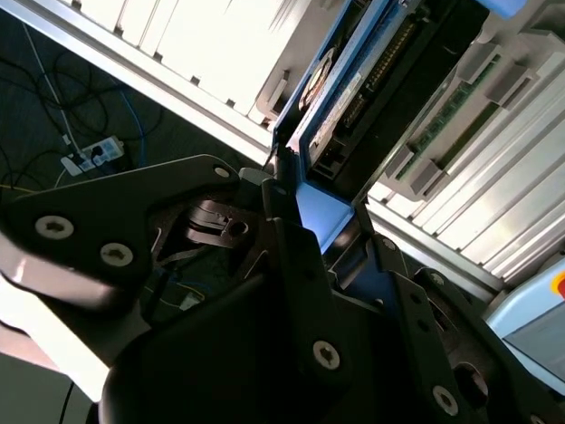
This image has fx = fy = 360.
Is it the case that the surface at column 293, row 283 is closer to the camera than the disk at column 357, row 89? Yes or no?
yes
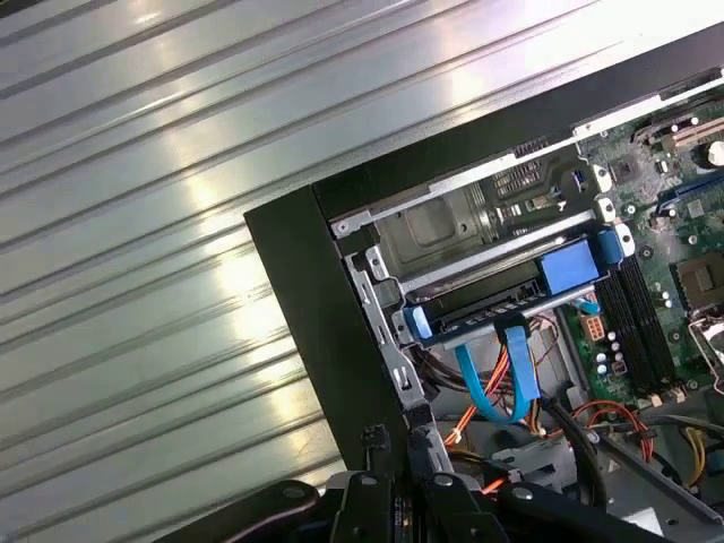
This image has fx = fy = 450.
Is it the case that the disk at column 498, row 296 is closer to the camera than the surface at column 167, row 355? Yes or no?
yes
